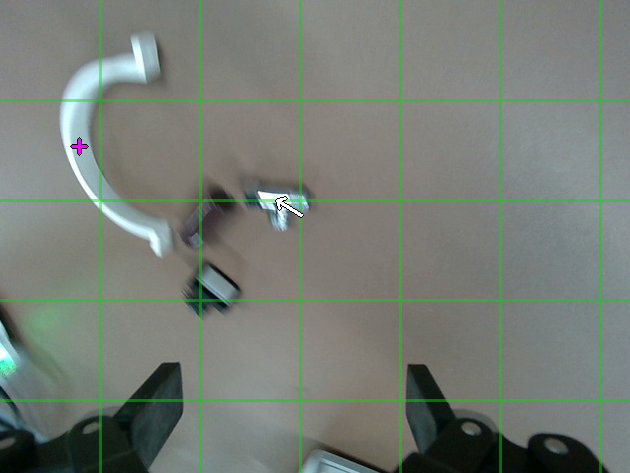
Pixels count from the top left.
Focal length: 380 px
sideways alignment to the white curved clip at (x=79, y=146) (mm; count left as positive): 219
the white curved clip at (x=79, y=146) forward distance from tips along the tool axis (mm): 210
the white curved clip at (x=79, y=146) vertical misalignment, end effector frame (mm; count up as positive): 135
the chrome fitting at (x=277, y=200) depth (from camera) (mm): 343
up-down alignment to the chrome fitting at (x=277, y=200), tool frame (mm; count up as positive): 82
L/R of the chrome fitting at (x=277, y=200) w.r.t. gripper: left
